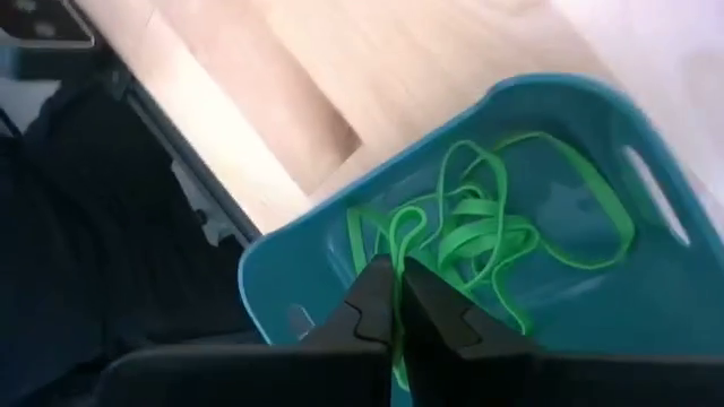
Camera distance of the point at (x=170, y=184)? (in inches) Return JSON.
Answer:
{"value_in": 28.4}
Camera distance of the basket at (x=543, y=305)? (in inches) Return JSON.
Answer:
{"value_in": 6.2}
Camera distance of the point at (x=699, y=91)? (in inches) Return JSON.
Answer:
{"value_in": 4.9}
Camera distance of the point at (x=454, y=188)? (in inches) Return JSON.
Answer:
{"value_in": 6.2}
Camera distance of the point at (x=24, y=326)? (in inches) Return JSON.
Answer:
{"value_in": 20.2}
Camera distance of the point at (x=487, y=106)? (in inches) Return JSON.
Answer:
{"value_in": 4.4}
